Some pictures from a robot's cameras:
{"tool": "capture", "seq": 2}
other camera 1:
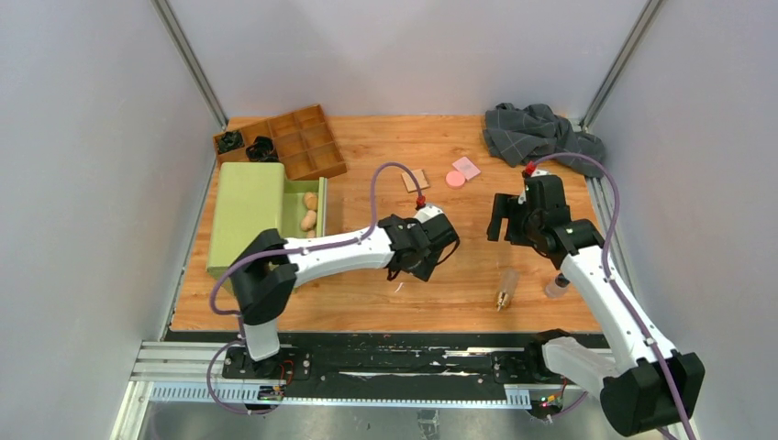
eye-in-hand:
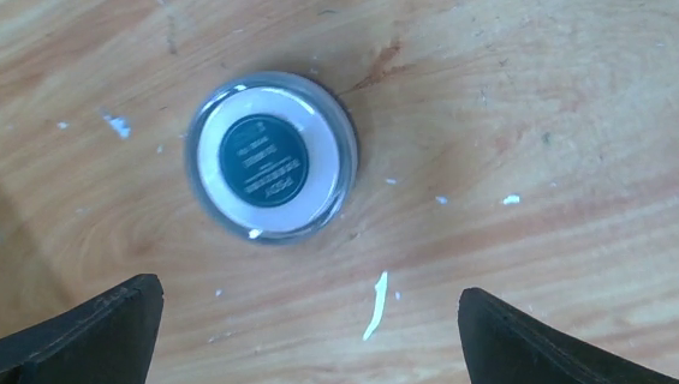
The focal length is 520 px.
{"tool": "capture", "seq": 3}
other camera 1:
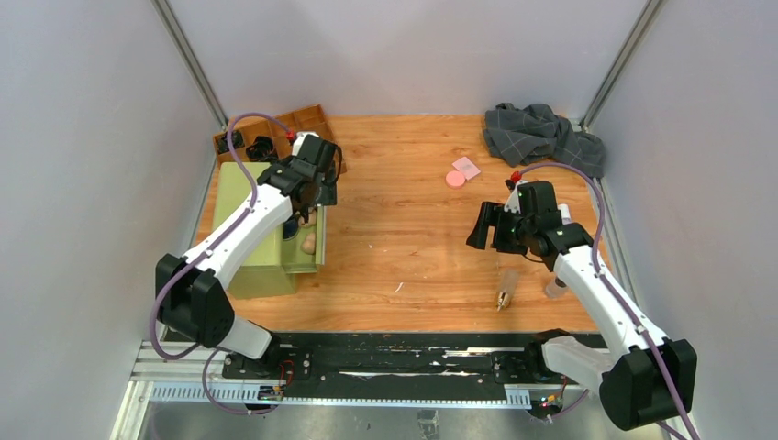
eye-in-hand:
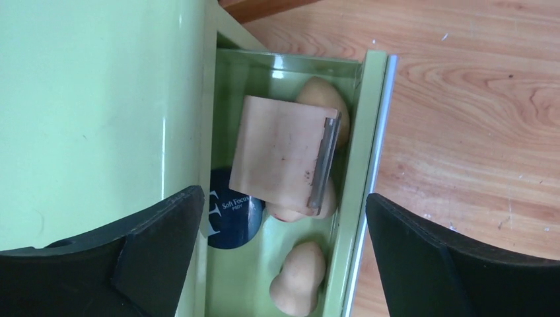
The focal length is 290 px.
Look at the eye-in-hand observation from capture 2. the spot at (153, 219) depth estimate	23.2 centimeters
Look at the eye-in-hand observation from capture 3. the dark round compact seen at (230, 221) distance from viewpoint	21.7 centimeters
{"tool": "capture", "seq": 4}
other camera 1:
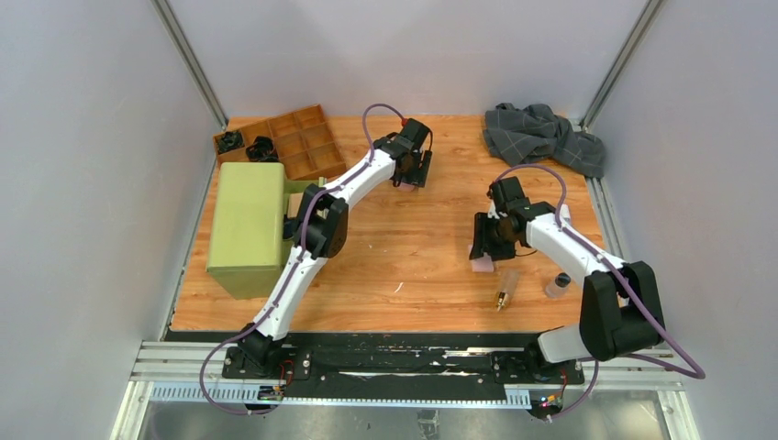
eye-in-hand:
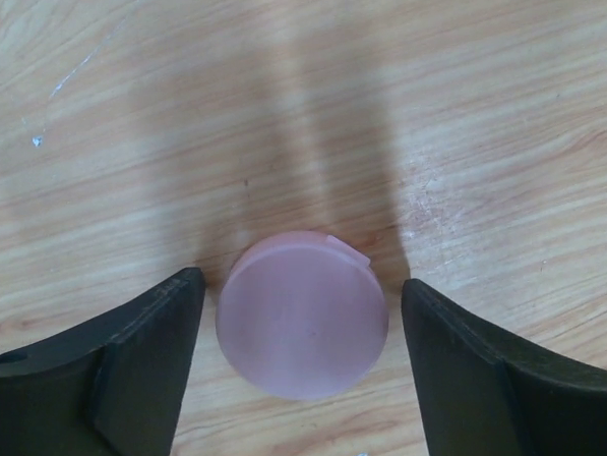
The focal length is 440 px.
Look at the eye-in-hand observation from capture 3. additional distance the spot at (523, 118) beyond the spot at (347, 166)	9.3 centimeters
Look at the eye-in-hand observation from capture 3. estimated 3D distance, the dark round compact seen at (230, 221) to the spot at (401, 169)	17.9 centimeters
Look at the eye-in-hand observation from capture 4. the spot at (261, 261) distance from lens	13.3 centimeters
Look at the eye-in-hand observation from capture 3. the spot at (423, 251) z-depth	8.7 centimeters
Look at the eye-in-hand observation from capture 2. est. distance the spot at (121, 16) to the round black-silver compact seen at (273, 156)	9.0 centimeters
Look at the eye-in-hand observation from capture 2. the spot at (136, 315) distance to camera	12.5 centimeters
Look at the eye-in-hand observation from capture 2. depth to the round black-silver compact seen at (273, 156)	18.8 centimeters
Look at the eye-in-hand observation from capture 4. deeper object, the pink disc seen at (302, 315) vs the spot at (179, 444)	the spot at (179, 444)
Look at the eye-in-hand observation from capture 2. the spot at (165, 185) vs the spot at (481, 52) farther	the spot at (165, 185)
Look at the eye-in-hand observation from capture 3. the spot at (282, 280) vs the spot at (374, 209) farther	the spot at (282, 280)
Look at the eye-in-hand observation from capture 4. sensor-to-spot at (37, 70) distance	13.1 centimeters
